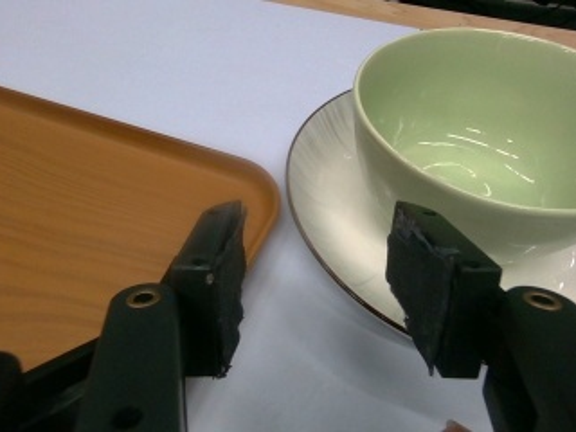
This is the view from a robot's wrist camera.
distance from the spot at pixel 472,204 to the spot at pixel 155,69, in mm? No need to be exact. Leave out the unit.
275
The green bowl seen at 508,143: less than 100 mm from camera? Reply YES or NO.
NO
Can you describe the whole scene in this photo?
A brown tray with rounded corners lies on the left, and a pale green bowl rests on a whitish saucer with a dark rim on the right. They sit on a white surface, with a strip of light wood visible behind it. Two black gripper fingers reach in from the bottom of the view.
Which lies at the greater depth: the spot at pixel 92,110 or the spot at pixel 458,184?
spot at pixel 92,110
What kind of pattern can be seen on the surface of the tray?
The tray has a wood-grain pattern.
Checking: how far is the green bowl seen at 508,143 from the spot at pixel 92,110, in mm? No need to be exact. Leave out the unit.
271
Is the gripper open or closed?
The gripper is open, with a clear gap between its two fingers.
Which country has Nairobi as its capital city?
Kenya
